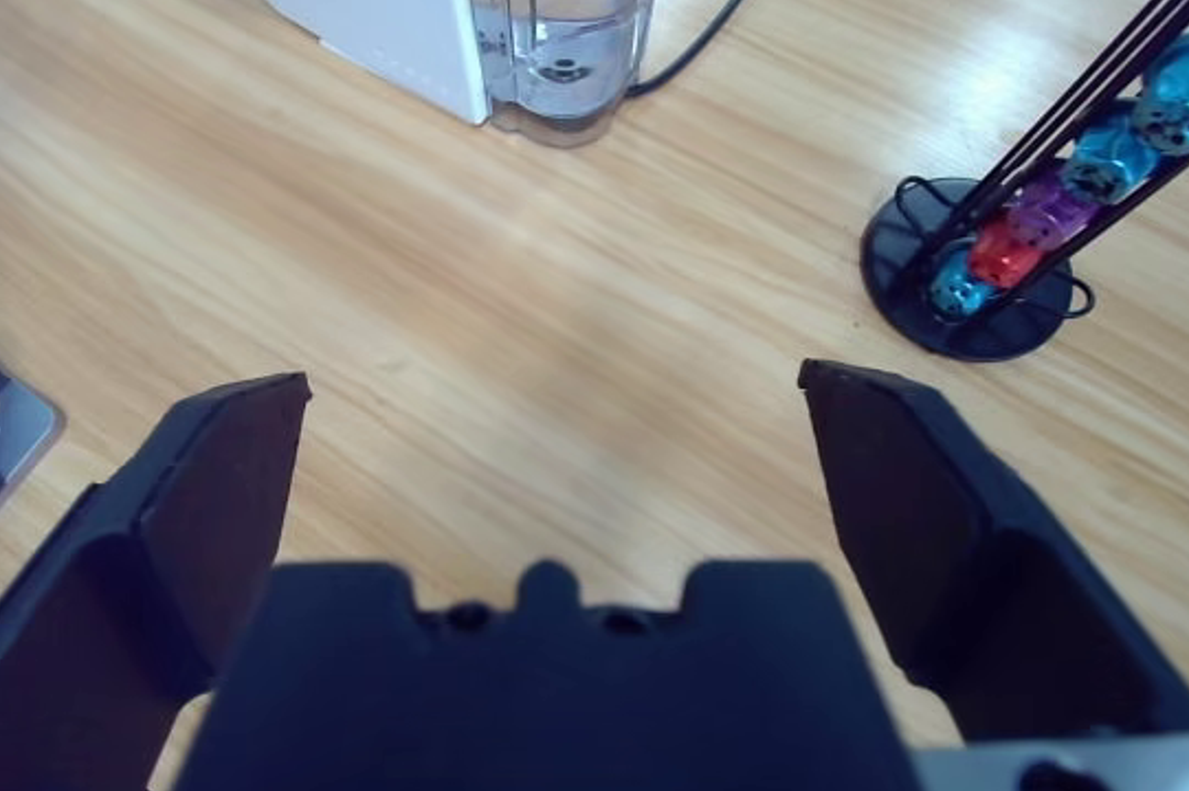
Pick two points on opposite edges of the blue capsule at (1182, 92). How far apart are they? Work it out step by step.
Physical size ≈ 3.7 cm
Edge pixels: (1182, 36), (1182, 154)
Apparent size = 154 - 36 = 118 px
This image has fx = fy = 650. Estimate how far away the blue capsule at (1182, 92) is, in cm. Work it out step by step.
Depth = focal length × physical size / apparent size = 650 × 3.7 / 118 = 20.4 cm
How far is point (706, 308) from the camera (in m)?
0.359
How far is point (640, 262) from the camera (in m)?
0.368
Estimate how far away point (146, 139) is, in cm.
40.0
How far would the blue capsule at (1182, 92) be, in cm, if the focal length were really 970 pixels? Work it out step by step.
Depth = focal length × physical size / apparent size = 970 × 3.7 / 118 = 30.4 cm
